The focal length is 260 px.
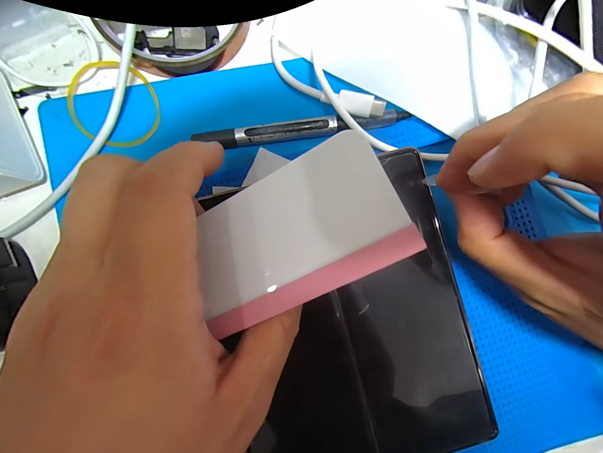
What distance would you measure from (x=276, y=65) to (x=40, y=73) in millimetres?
129

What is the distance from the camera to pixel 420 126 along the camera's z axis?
14.7 cm

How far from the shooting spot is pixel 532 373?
144 mm

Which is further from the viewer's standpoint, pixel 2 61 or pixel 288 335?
pixel 2 61

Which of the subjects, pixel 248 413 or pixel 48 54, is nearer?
pixel 248 413

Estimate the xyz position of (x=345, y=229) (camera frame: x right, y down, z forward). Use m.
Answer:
(0.016, 0.001, 0.093)

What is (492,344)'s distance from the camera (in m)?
0.14

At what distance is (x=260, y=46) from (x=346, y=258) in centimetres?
13.4

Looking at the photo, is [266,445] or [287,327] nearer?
[287,327]

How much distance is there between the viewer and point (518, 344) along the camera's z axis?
0.476 ft

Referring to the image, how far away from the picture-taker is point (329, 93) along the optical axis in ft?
0.44

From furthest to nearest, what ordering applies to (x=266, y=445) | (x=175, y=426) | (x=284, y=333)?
(x=266, y=445)
(x=284, y=333)
(x=175, y=426)

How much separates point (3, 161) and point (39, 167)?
1.7cm

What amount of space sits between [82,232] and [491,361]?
0.20m

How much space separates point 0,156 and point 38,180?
0.02 meters

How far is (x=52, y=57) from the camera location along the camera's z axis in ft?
0.47

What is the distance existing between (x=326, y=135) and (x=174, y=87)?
0.297 ft

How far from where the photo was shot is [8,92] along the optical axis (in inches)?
5.34

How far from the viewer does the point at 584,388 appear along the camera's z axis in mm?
144

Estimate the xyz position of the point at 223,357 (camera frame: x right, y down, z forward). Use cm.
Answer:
(-3.1, 5.1, 10.0)

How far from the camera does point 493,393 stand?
14.2 centimetres

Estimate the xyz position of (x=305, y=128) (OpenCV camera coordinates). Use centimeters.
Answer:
(0.2, -5.3, 13.8)

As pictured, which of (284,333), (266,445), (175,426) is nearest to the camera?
(175,426)
